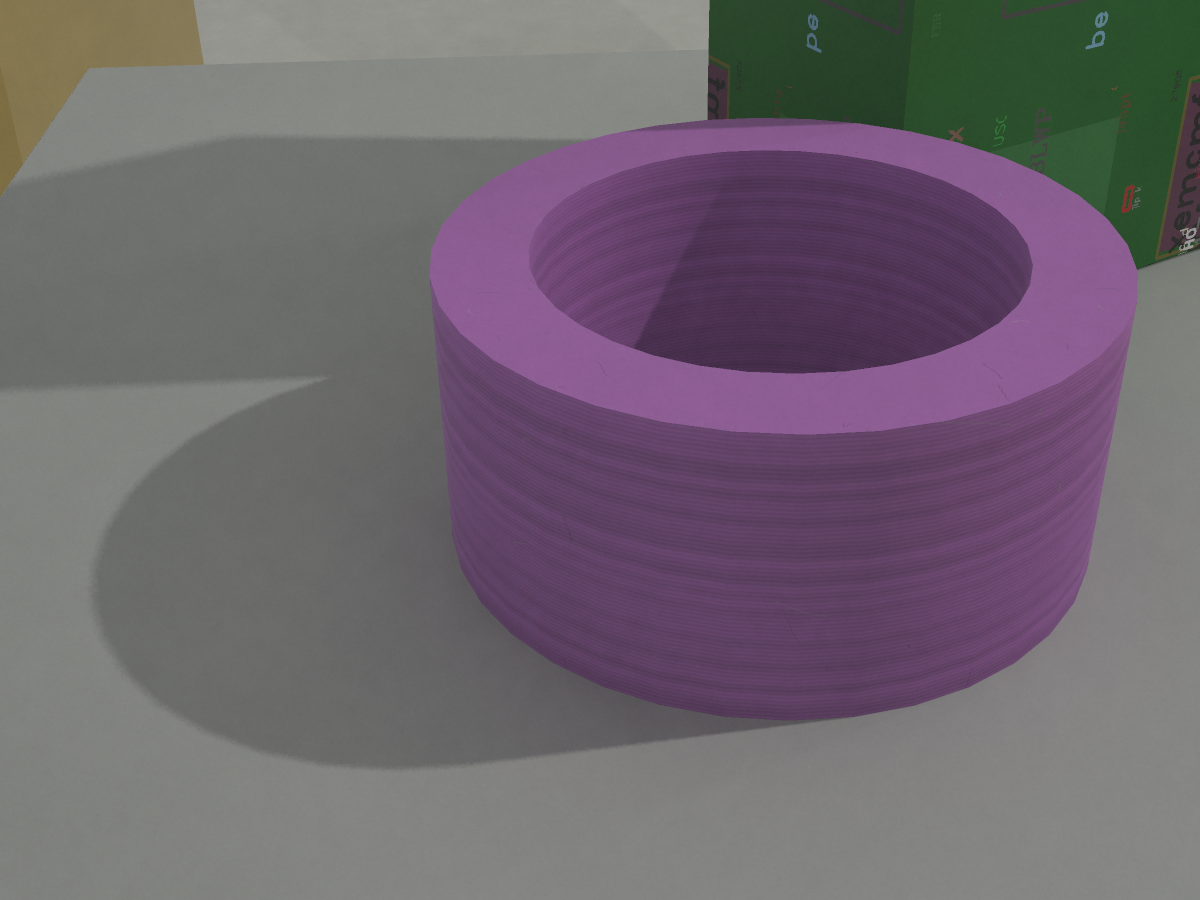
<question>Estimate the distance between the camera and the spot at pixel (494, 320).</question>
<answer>approx. 225 mm</answer>
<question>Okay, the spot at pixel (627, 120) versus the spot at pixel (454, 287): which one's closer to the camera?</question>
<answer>the spot at pixel (454, 287)</answer>
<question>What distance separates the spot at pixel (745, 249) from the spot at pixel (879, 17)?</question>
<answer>approx. 47 mm</answer>
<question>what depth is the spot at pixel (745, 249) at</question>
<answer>approx. 284 mm</answer>
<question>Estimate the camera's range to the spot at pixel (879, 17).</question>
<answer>approx. 281 mm</answer>
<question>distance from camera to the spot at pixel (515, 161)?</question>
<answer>approx. 394 mm</answer>
